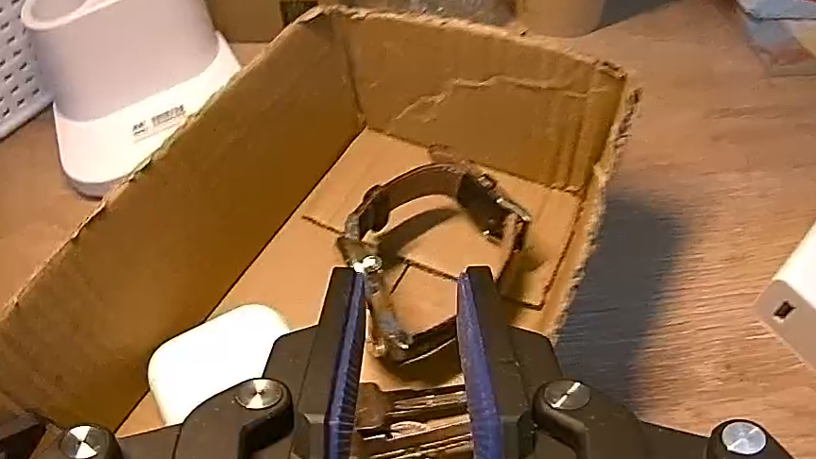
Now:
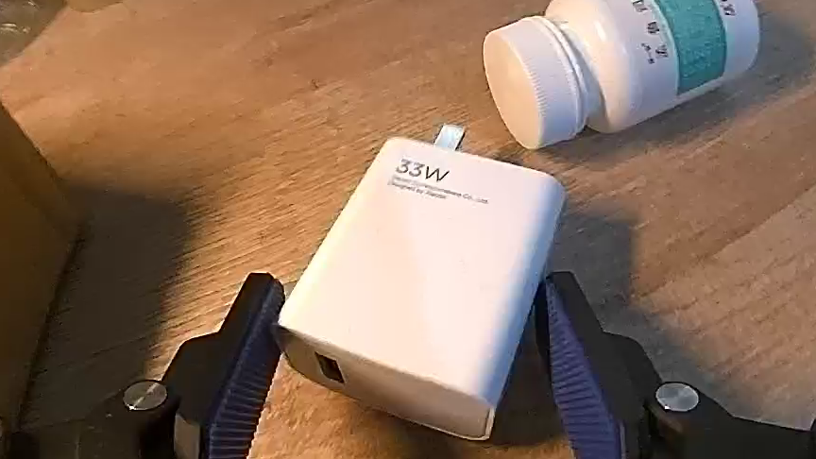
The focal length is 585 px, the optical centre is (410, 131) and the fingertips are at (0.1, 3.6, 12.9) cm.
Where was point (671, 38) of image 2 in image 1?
out of view
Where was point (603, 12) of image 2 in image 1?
out of view
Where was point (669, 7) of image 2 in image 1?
out of view
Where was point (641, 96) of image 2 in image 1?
out of view
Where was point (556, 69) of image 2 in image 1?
out of view
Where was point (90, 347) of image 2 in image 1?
[600, 303]
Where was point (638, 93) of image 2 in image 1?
out of view
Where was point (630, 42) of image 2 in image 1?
out of view
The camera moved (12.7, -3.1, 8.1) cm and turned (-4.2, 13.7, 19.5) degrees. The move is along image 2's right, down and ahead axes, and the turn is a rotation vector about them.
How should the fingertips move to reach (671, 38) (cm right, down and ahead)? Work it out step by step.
In image 1: out of view, so can't triangulate
Depth by eye: about 14.0 cm
Right of the camera: about 6.8 cm
Down from the camera: about -2.4 cm
From the fingertips = (right, down, depth) - fingertips = (6.8, -2.4, 14.0) - (0.1, 3.6, 12.9) = (6.7, -6.0, 1.1) cm
Between the fingers? no
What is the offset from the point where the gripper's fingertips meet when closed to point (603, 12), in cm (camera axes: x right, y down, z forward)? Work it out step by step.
In image 1: out of view, so can't triangulate
Depth by eye: about 14.2 cm
Right of the camera: about 4.9 cm
Down from the camera: about -3.0 cm
From the fingertips = (right, down, depth) - fingertips = (4.9, -3.0, 14.2) - (0.1, 3.6, 12.9) = (4.8, -6.6, 1.3) cm
Between the fingers? no
